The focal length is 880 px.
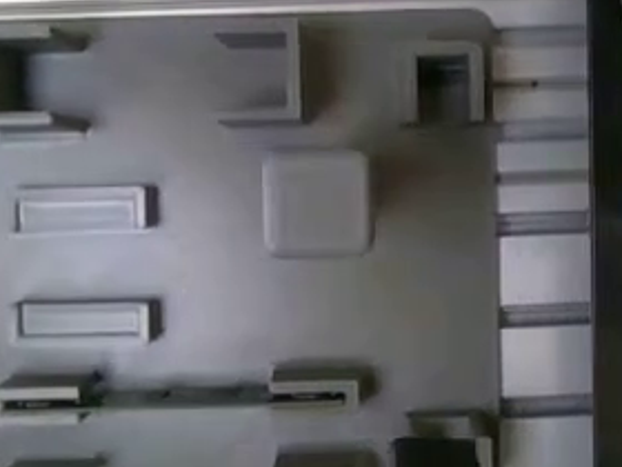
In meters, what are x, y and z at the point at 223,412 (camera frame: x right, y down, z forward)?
(-0.036, 0.074, 0.370)

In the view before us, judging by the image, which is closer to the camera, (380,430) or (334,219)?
(334,219)

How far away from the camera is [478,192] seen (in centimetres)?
36.3

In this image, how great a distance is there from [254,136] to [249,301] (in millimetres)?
68

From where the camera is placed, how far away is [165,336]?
1.217 ft

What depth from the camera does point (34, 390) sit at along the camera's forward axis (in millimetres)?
352

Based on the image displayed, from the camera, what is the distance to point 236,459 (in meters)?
0.372

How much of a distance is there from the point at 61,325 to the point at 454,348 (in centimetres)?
16.3

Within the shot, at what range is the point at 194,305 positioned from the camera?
370 mm

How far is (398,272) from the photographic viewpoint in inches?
14.40

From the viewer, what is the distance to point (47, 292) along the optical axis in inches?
14.66

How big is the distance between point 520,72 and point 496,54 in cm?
1.3

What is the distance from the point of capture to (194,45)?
0.364 metres

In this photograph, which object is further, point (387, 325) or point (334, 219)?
point (387, 325)

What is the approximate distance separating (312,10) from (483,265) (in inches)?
5.12

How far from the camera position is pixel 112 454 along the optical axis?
37.6 cm

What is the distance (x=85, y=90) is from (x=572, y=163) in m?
0.207

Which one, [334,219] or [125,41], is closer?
[334,219]

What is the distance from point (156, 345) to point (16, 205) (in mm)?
81

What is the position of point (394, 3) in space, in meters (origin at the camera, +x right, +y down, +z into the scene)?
(0.036, -0.098, 0.367)

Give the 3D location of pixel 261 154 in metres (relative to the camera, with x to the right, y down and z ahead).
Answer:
(-0.020, -0.033, 0.364)
